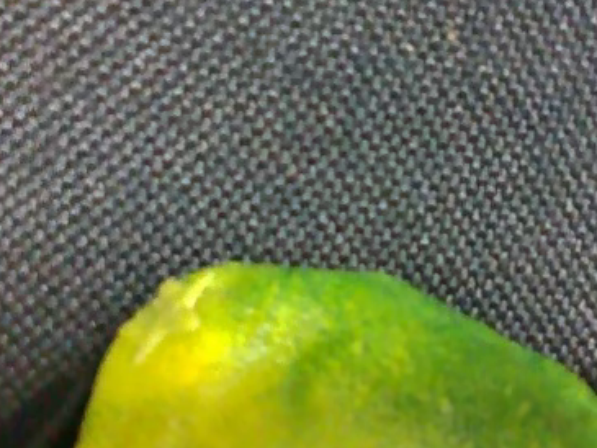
In this picture, how far from the camera is the spot at pixel x=491, y=126, in cm? Just the number. 12.8
camera to the spot at pixel x=534, y=211 distance pls
Measure in cm. Just the number. 13.1
In terms of depth, which comes first from the camera: the spot at pixel x=20, y=239 or the spot at pixel x=295, y=388? spot at pixel x=295, y=388
Find the depth of the spot at pixel x=571, y=275. Measure in cm. Just the number. 13.4
